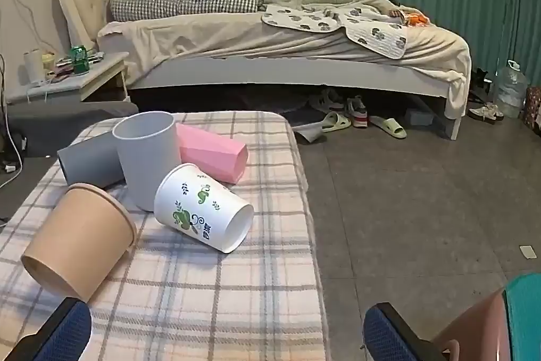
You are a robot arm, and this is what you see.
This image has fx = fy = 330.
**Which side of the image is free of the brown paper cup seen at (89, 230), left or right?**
Right.

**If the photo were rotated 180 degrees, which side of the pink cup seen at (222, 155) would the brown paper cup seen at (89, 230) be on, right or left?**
Right.

